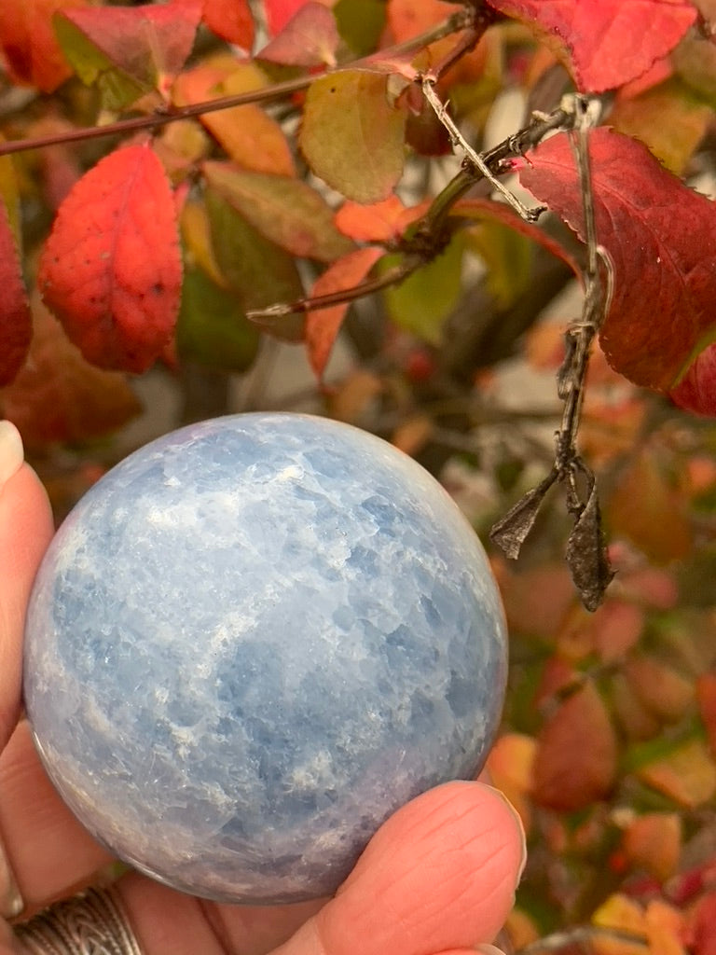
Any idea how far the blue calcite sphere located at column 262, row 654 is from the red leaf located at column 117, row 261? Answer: about 69 millimetres
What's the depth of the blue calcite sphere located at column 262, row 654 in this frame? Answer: about 208 millimetres
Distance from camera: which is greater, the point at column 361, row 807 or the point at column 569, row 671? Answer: the point at column 569, row 671
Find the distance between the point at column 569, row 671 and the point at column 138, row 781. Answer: about 145 millimetres
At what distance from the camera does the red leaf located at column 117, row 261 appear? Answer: about 232 millimetres
